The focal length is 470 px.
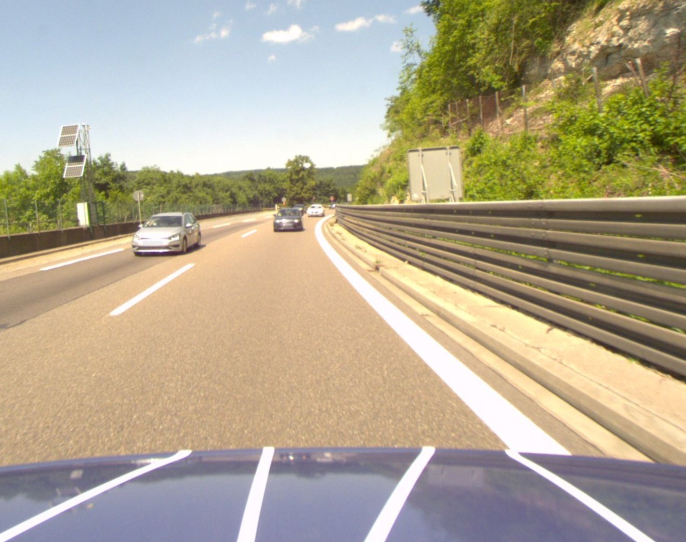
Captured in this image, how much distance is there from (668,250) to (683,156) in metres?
6.30

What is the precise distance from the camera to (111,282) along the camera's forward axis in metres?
10.5

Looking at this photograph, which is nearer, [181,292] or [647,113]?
[181,292]

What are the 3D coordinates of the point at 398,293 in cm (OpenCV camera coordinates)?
(92, 37, 901)

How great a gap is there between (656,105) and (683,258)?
27.7 feet

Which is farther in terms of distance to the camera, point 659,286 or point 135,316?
point 135,316

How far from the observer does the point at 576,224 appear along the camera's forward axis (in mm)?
4696

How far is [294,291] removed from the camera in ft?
29.8

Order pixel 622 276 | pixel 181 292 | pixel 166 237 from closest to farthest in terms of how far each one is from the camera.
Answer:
pixel 622 276 → pixel 181 292 → pixel 166 237

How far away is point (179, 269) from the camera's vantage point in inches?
493

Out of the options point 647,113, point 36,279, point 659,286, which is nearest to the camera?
point 659,286

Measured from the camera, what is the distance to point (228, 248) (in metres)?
18.4

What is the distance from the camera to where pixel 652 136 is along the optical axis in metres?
10.0

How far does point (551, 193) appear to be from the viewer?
10850 mm

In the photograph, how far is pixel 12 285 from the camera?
33.1ft

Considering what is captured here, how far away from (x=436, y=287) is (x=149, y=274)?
7171 millimetres

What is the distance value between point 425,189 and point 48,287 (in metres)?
9.00

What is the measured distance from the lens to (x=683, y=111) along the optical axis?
28.2 ft

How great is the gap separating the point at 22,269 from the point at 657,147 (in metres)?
15.9

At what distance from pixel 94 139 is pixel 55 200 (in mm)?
8210

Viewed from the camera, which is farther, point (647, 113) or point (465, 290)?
point (647, 113)

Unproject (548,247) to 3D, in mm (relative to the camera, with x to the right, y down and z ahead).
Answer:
(2008, -268, 5198)

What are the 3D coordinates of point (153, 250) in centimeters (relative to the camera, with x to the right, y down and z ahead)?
(-636, -66, 1494)
